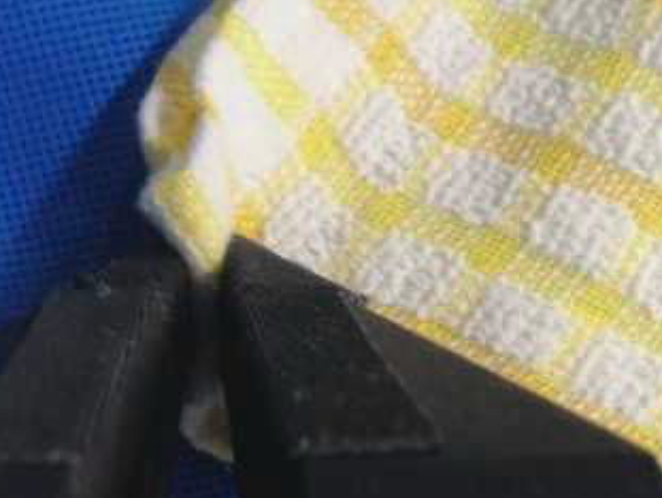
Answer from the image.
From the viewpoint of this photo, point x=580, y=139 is 17 cm away.
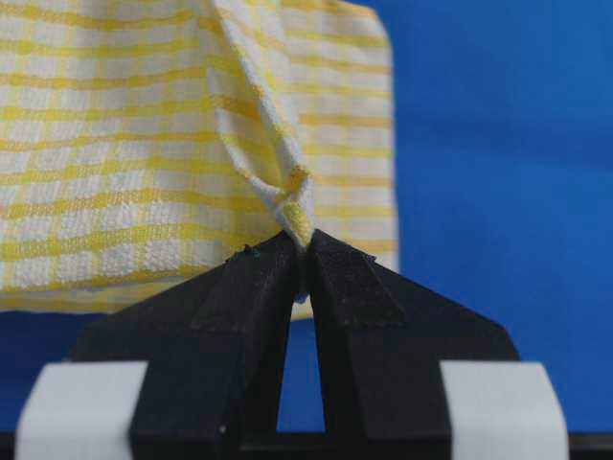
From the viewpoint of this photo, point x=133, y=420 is 7 cm away.
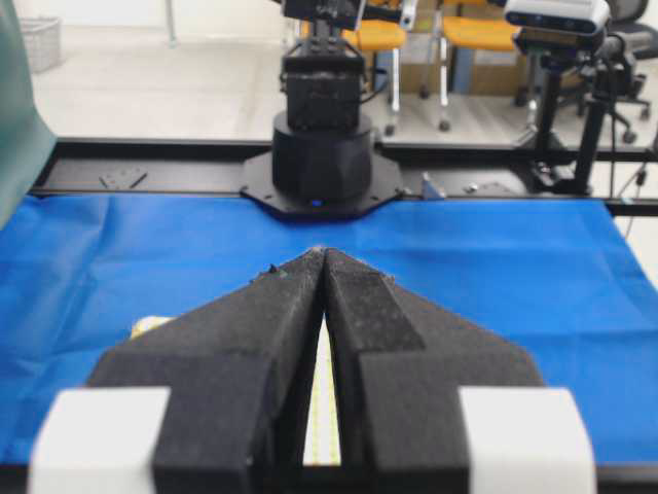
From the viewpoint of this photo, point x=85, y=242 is 72 cm away.
